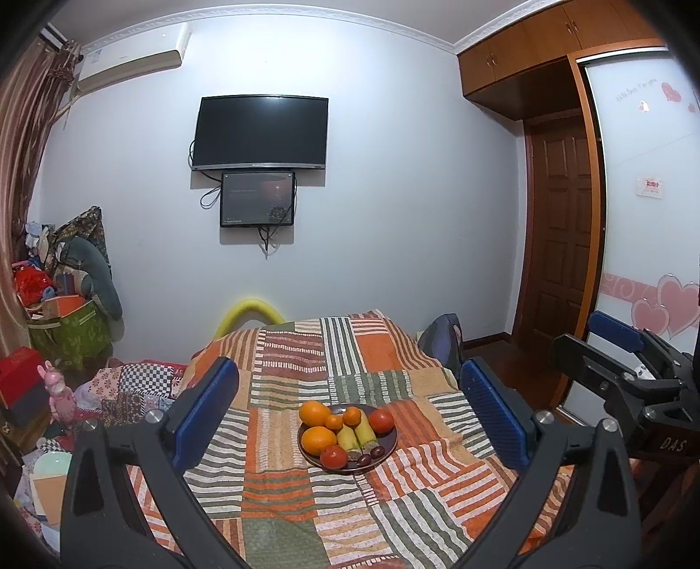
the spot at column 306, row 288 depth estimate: 153 cm
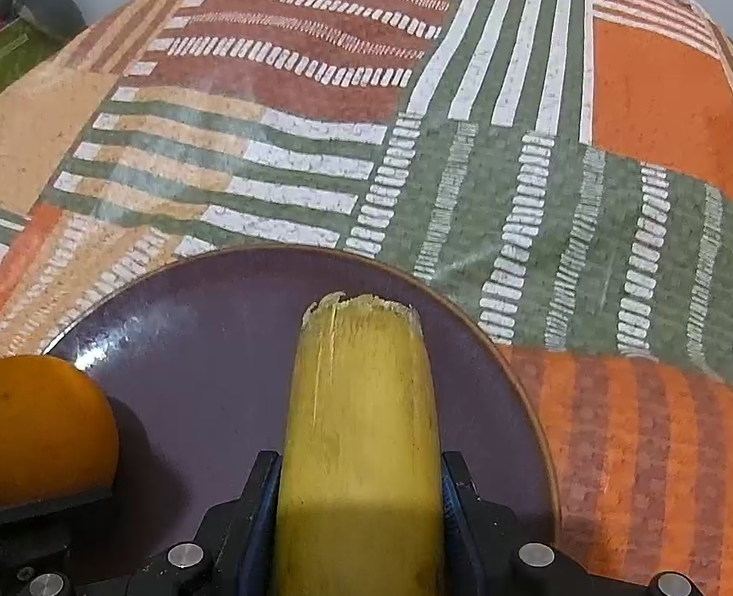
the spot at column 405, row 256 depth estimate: 21 cm
